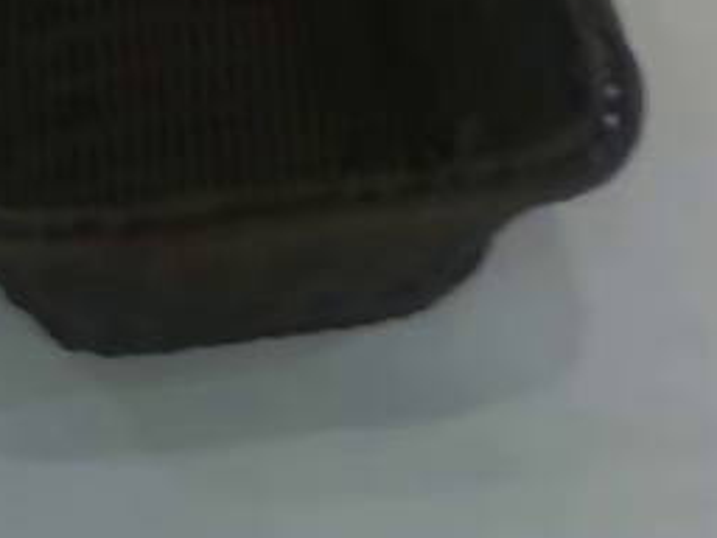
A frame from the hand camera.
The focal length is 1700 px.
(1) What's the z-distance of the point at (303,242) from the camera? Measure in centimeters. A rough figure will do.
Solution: Estimated at 42 centimeters.
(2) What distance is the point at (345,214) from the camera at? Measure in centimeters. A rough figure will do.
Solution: Around 42 centimeters.
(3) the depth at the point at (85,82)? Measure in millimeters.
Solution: 558 millimeters from the camera.
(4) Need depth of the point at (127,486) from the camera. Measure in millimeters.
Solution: Estimated at 485 millimeters.
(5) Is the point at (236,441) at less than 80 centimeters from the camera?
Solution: Yes
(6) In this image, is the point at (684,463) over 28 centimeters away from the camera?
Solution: Yes
